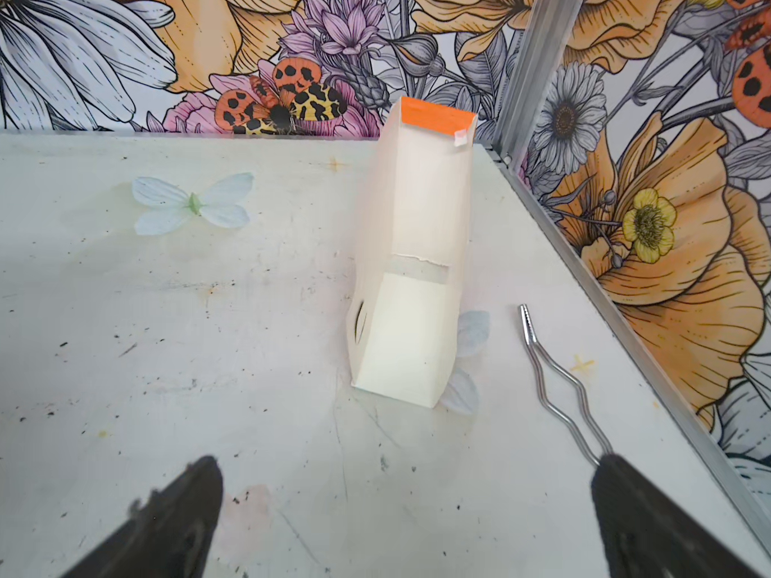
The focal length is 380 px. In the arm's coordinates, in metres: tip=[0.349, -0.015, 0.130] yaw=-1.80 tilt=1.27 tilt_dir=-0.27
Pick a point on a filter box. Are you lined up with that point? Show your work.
Filter box: pixel (414, 254)
Spot straight below the gripper: (368, 575)
Error right in the image ≈ 0.012 m
Error up in the image ≈ 0.122 m
Image right, in the arm's axes = (cos(yaw), sin(yaw)) = (cos(-1.80), sin(-1.80)) = (-0.227, -0.974)
Image up, in the arm's axes = (-sin(yaw), cos(yaw)) = (0.974, -0.227)
Move = error right * image right + error up * image up = 0.012 * (-0.227, -0.974) + 0.122 * (0.974, -0.227) = (0.116, -0.039) m
Goal = tip + move = (0.349, -0.015) + (0.116, -0.039) = (0.465, -0.054) m
Length of the move = sqrt(0.116^2 + (-0.039)^2) = 0.122 m
Lined up (within 0.02 m)? 0.122 >= 0.02, so no
